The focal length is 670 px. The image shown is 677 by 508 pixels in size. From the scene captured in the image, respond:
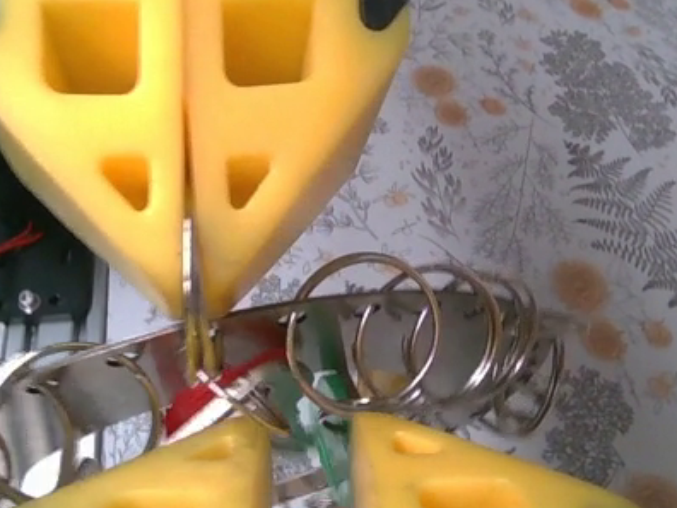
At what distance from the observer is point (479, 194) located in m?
0.514

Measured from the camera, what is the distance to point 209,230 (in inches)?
2.80

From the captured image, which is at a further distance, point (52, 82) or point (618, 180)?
point (618, 180)

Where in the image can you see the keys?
[255,399]

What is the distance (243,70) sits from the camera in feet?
0.264

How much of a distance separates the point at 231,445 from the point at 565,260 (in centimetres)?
44.2

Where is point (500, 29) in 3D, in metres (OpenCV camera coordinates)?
(0.154, -0.214, 0.628)

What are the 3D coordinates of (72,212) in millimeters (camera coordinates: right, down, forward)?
(-30, -5, 74)

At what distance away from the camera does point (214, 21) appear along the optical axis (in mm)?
70

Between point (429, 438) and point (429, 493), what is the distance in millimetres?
11

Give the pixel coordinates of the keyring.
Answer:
(419, 337)

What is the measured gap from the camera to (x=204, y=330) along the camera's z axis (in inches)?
3.06

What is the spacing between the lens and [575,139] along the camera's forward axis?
1.825ft

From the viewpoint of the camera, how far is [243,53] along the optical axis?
78mm

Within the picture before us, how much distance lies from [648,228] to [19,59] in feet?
1.702

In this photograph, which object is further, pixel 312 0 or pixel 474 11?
pixel 474 11

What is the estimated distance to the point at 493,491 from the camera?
7.3cm

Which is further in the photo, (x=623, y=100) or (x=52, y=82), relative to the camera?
(x=623, y=100)

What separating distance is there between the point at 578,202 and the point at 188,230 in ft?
1.617
